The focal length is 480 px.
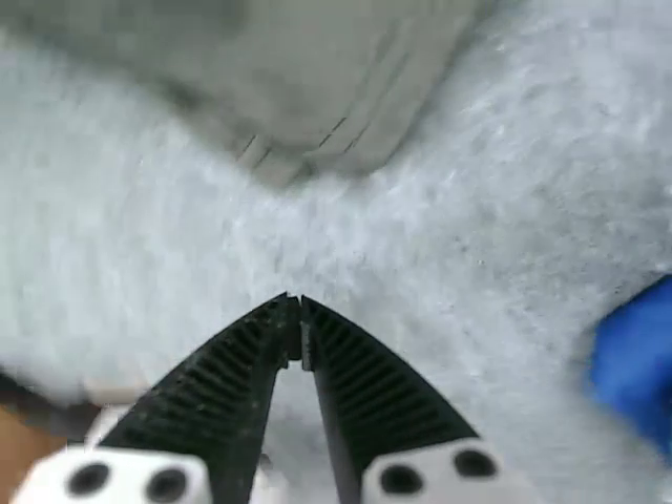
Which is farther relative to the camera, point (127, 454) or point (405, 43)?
point (405, 43)

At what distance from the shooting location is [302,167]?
0.170 metres

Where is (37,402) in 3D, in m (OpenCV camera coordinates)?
(-0.143, 0.077, 0.234)

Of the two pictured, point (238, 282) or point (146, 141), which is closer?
point (146, 141)

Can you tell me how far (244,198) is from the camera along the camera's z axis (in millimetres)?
178

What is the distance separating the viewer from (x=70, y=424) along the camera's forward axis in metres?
0.236

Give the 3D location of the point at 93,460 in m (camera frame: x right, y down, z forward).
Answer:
(-0.037, 0.034, 0.075)

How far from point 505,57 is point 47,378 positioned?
0.240 metres

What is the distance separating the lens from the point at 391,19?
0.144m

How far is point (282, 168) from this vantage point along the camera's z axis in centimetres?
17.1

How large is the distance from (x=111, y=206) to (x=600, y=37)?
17.5cm

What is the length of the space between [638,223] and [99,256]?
0.205 meters

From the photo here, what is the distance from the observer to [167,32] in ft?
0.494

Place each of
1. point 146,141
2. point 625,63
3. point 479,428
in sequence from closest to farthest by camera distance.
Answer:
point 625,63 → point 146,141 → point 479,428

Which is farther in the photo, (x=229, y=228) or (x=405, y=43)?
(x=229, y=228)

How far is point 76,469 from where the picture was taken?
2.89 inches

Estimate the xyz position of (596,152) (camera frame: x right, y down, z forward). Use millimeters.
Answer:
(89, -30, 159)

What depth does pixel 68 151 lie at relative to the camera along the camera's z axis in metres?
0.173

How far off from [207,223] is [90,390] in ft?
0.380

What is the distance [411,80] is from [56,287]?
6.56 inches

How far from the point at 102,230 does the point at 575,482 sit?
10.13 inches

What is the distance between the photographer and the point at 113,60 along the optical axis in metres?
0.156

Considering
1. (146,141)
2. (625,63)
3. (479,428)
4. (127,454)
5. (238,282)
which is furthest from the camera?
(479,428)
